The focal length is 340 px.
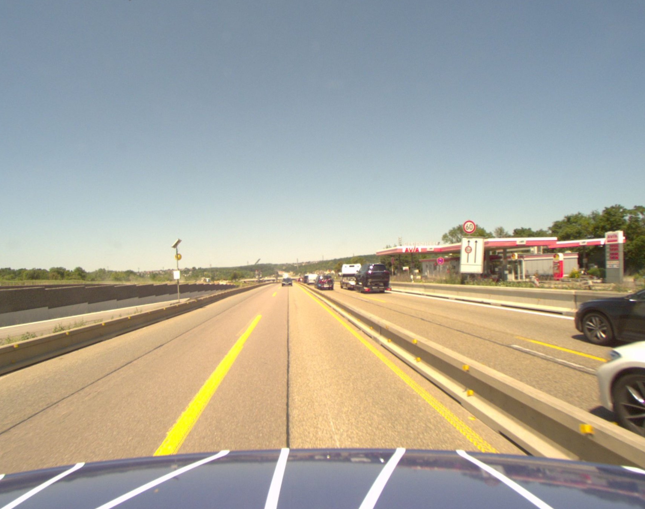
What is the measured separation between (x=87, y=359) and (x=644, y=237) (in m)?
74.6

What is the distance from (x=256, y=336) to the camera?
29.8 ft

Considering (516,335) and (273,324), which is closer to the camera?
(516,335)

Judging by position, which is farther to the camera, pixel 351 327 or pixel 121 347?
pixel 351 327

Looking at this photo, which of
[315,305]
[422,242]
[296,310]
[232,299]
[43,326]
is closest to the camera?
[296,310]

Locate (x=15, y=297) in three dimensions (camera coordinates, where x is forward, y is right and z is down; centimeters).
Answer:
(4135, -4128, 563)

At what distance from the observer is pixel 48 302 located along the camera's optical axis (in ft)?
155

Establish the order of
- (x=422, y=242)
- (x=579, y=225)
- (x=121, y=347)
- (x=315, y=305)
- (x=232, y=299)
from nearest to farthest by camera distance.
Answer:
(x=121, y=347) → (x=315, y=305) → (x=232, y=299) → (x=422, y=242) → (x=579, y=225)

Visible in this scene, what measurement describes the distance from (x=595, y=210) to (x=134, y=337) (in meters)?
88.2

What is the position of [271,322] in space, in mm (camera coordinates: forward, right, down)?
(11956, -1855, 2407)

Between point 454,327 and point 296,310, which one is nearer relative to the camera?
point 454,327

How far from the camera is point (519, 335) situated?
918 centimetres

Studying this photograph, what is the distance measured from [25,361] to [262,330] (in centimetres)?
572

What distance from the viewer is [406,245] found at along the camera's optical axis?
50.7m

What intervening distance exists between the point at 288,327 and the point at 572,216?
83102 millimetres

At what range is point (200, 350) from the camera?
296 inches

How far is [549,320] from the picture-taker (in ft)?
38.3

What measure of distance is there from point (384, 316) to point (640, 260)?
68.0 metres

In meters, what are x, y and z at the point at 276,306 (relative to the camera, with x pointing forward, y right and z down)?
(17.69, -2.51, 2.75)

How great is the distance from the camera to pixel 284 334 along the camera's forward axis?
9.23 m

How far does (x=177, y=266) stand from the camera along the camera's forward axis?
54.1ft

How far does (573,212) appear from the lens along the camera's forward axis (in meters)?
78.6

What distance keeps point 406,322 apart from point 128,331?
899 centimetres
